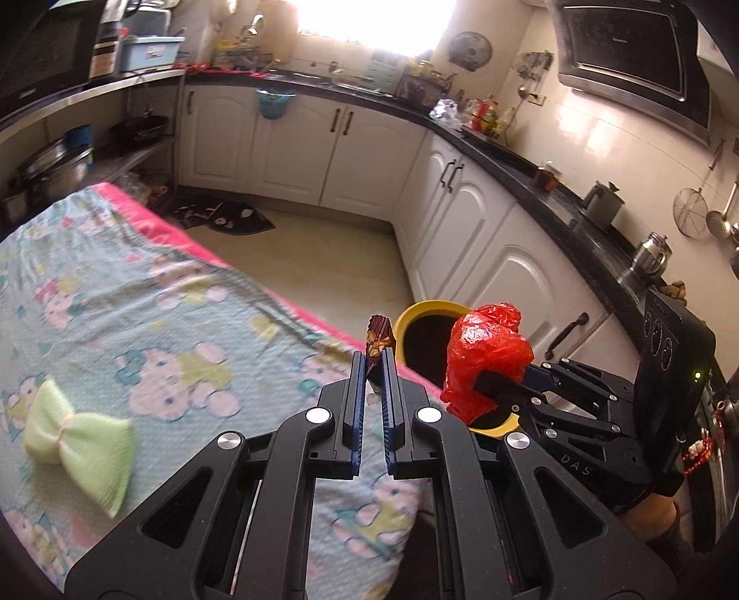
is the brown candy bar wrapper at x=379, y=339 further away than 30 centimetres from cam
no
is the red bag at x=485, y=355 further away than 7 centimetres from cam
yes
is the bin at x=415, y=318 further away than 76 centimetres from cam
no
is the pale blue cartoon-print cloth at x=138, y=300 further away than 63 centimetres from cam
no
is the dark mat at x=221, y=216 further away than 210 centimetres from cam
no
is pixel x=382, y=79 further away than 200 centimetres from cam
no
